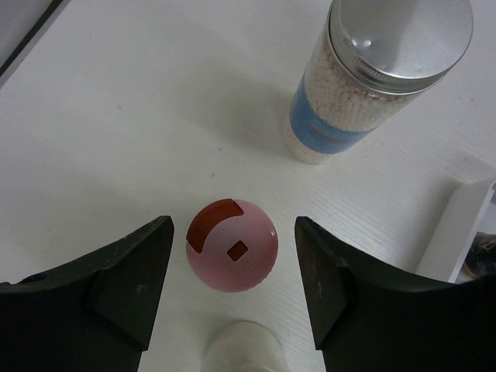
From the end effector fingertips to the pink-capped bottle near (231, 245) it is 1.1 cm.
